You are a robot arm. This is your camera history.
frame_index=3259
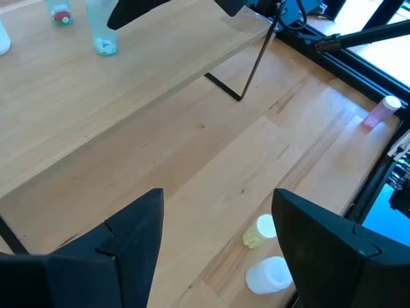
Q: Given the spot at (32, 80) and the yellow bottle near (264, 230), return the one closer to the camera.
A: the spot at (32, 80)
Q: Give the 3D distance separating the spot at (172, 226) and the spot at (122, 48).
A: 8.6 inches
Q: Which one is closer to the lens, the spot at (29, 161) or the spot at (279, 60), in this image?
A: the spot at (29, 161)
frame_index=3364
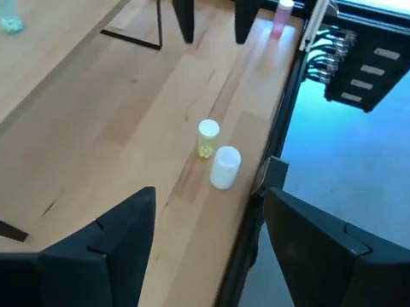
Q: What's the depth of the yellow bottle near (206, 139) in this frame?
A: 14.1 inches
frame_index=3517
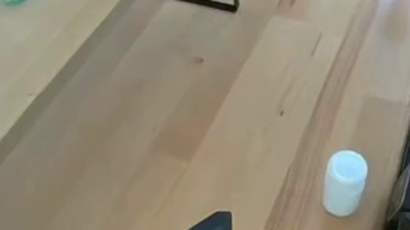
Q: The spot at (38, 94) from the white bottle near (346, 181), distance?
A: 8.8 inches
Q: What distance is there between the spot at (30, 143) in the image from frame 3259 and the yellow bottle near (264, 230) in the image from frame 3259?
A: 9.5 inches
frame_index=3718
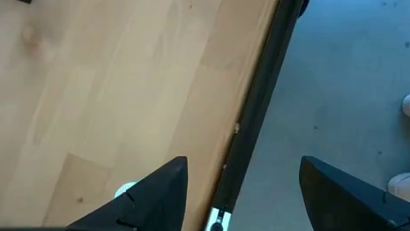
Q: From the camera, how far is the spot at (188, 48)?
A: 11.3 inches
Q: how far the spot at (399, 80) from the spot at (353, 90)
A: 7.1 inches
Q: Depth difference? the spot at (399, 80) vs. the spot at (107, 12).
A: 29.9 inches
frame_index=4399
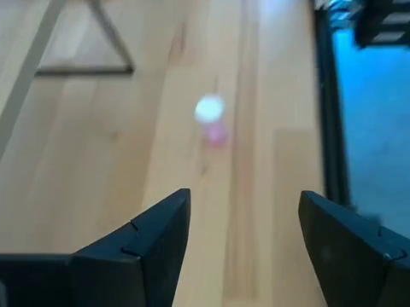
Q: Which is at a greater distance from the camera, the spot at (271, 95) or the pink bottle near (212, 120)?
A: the spot at (271, 95)
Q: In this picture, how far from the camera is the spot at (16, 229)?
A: 12.5 inches
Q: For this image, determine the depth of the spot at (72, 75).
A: 15.5 inches
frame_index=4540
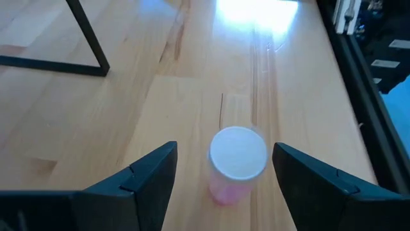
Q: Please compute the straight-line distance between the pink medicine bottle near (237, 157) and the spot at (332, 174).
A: 1.5 inches
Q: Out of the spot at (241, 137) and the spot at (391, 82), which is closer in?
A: the spot at (241, 137)
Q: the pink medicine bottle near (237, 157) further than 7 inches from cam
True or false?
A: false
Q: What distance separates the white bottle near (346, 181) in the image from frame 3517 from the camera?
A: 12.2 inches
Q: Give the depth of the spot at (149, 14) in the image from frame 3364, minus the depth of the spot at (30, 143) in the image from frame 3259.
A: 14.3 inches
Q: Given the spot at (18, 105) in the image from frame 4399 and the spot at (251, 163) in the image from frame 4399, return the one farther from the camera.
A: the spot at (251, 163) in the image from frame 4399
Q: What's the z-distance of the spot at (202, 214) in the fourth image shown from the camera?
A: 10.7 inches
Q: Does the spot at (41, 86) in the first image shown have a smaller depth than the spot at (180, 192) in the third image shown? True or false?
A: true
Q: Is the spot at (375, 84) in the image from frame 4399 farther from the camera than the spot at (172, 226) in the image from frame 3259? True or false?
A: true
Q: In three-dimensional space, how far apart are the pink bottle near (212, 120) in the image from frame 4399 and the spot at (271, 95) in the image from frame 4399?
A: 4.2 inches
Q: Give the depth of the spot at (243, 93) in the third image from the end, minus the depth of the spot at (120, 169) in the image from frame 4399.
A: -1.8 inches
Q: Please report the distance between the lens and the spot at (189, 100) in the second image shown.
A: 18.0 inches
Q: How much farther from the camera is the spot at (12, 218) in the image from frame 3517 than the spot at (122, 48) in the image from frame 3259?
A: 4.7 inches
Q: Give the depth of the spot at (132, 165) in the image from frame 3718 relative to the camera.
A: 11.0 inches
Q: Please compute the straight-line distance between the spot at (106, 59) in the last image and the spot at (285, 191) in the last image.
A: 8.1 inches
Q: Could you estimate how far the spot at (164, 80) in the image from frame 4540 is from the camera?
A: 7.8 inches
